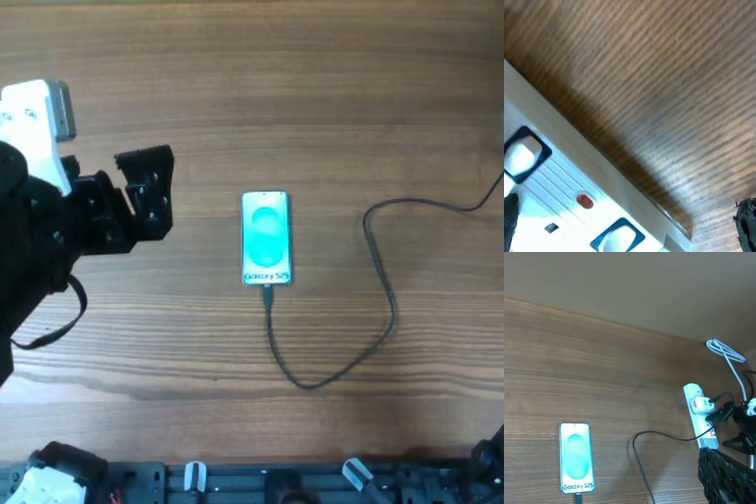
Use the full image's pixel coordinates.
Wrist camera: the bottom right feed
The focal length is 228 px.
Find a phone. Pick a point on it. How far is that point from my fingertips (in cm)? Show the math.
Where the fingertips would meet: pixel (595, 458), depth ≈ 9.5 cm
Phone: pixel (577, 466), depth ≈ 48.0 cm
Ahead = object depth - fingertip depth = 48.0 - 9.5 = 38.5 cm
Right of the fingertips ≈ -4.3 cm
Down from the fingertips ≈ 15.4 cm
Total distance = √(ahead² + right² + down²) = √(38.5² + (-4.3)² + 15.4²) = 41.7 cm
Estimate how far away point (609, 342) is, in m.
0.70
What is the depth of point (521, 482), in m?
0.43
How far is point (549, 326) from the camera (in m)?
0.64
